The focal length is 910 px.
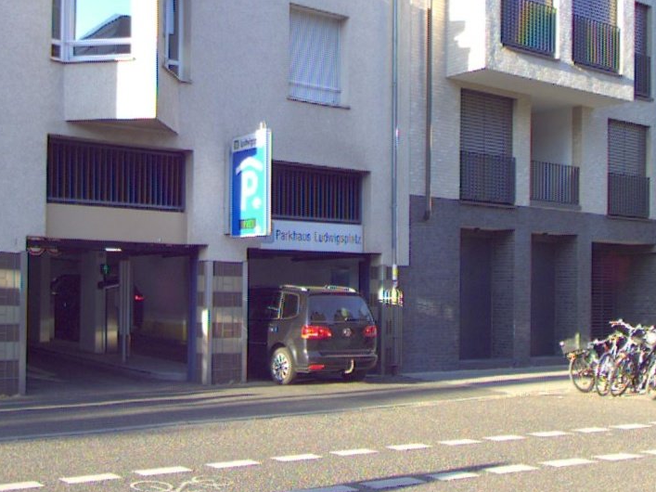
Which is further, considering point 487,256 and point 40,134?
point 487,256

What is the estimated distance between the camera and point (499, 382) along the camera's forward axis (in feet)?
52.1

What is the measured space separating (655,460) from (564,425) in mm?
2405

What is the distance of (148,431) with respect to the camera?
9917mm

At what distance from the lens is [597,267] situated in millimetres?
24975

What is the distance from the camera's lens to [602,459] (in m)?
8.62

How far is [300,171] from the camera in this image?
18.9m

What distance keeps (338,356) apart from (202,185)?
3545 mm

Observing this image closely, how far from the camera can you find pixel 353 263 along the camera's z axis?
60.5 feet

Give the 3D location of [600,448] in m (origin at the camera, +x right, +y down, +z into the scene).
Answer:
(2.62, 1.90, 9.17)

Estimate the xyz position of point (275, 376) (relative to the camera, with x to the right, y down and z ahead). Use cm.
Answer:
(-92, 213, 1545)

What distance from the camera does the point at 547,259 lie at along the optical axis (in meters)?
22.2

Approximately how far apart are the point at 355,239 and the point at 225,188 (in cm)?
337

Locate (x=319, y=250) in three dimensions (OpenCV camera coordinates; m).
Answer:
(-0.20, 0.09, 19.16)

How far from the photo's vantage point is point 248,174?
1479 centimetres

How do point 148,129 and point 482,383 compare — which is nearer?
point 148,129

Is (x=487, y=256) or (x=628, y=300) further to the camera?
(x=628, y=300)

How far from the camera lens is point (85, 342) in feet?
62.2

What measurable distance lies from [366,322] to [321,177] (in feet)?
14.0

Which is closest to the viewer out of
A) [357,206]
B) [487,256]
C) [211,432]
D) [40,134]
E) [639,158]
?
[211,432]

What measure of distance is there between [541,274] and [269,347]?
29.0 ft

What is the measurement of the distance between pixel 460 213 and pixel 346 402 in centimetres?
736

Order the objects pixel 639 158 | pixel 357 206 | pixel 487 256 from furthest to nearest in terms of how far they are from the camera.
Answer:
pixel 639 158, pixel 487 256, pixel 357 206
